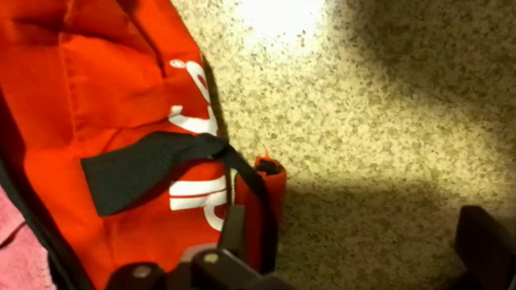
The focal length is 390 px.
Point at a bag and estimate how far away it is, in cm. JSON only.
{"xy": [72, 60], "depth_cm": 19.6}
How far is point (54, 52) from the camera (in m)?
0.192
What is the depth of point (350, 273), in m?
0.338
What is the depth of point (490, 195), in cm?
31.8
